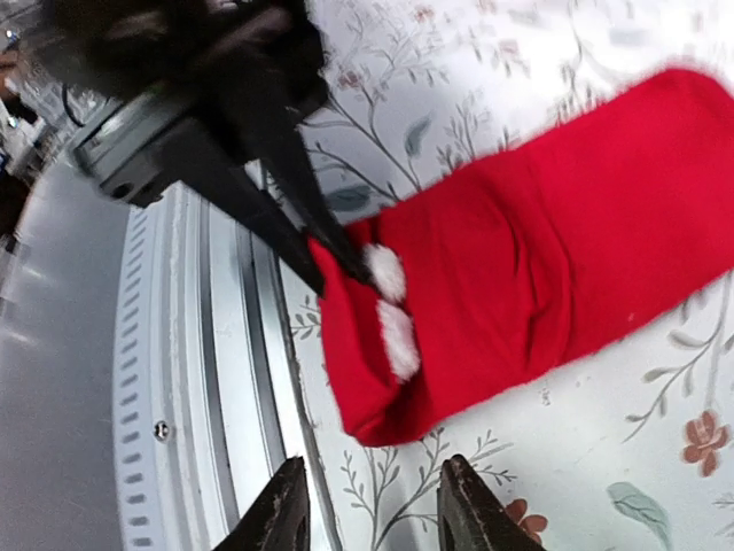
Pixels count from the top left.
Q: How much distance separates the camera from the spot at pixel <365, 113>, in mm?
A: 200
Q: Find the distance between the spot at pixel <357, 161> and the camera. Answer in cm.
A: 18.5
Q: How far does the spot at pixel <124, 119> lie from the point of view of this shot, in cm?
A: 10.6
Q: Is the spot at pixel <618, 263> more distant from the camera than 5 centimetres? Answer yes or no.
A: Yes.
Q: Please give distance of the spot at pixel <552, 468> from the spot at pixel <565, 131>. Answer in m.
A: 0.118
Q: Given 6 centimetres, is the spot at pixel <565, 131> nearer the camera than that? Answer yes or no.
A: No.
